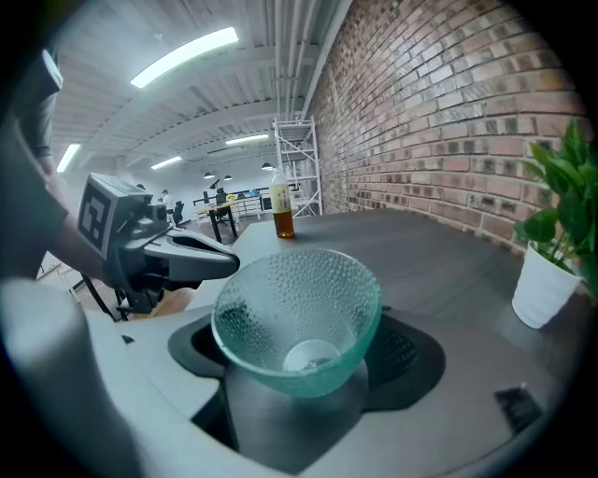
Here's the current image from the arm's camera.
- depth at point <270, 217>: 4.185 meters
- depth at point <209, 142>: 3.652 meters
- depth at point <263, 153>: 4.508 meters
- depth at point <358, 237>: 0.390 meters
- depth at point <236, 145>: 4.045 meters
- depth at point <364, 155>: 0.871 meters
